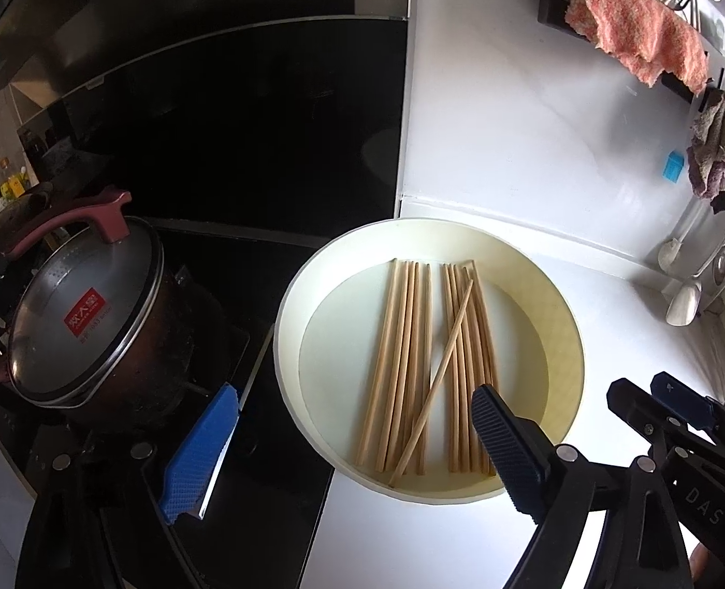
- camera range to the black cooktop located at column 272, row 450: 26.0 cm.
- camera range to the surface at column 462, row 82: 29.0 cm.
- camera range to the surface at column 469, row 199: 41.3 cm.
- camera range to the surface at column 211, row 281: 38.0 cm.
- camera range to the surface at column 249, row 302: 36.1 cm.
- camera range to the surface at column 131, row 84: 26.9 cm.
